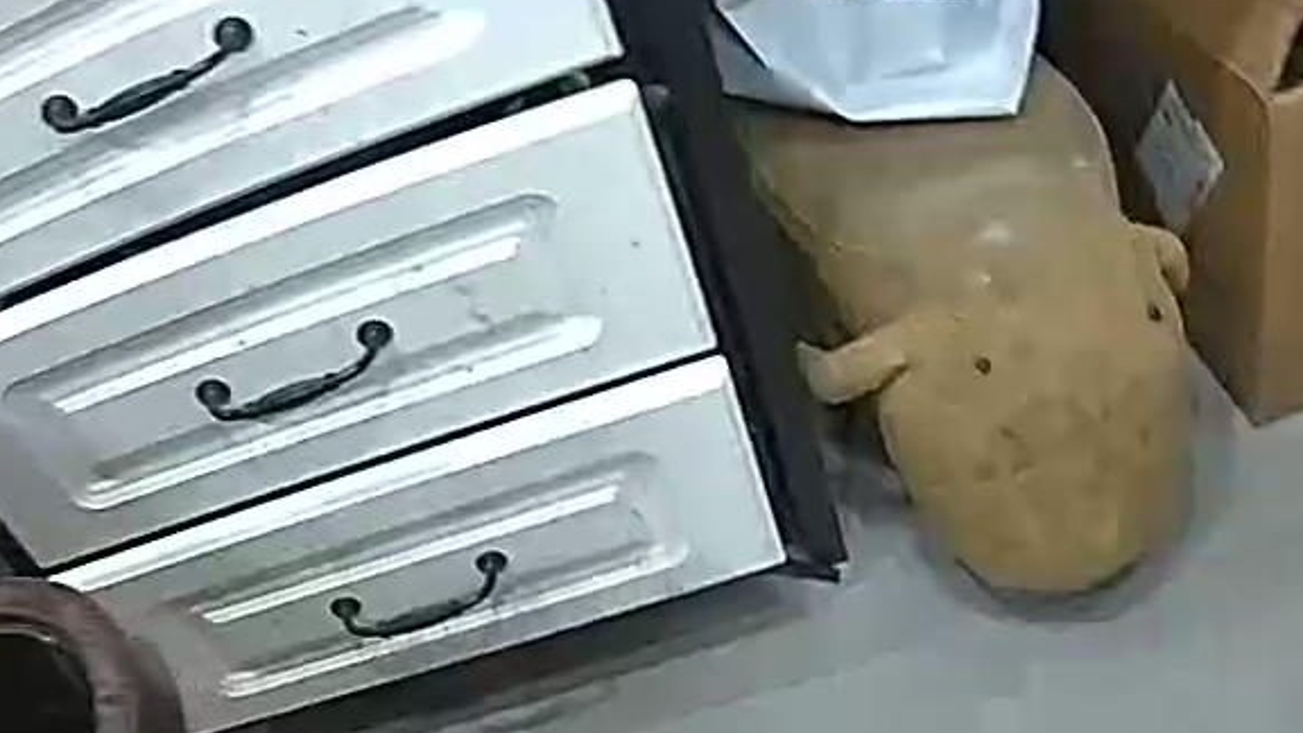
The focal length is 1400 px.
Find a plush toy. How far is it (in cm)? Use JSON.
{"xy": [1014, 331], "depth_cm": 75.3}
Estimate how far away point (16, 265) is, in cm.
67.1
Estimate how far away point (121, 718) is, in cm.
28.5
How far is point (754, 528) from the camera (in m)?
0.848
